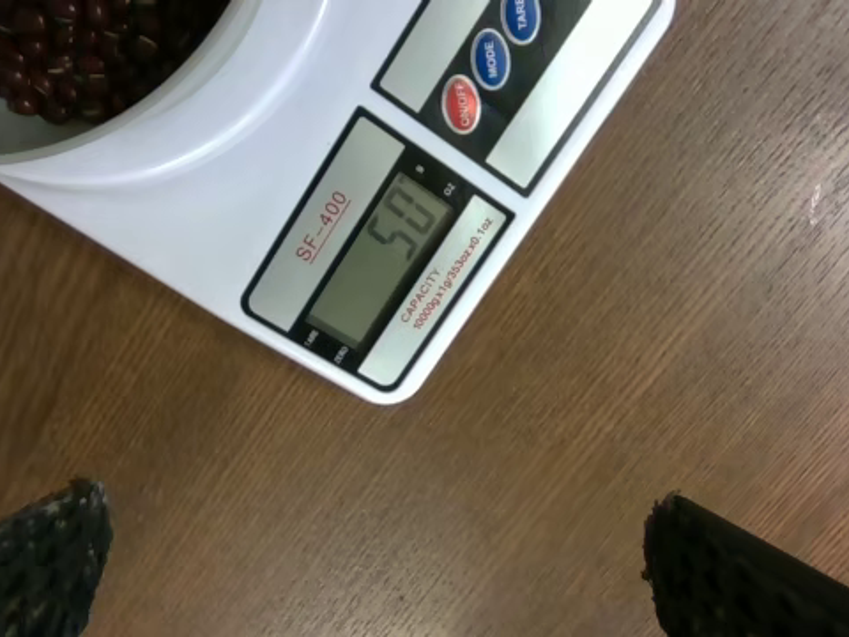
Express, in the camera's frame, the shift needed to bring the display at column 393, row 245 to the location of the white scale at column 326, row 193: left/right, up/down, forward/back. 19 mm left, 14 mm up and 6 mm back
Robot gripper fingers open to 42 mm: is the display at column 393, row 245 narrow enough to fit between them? Yes
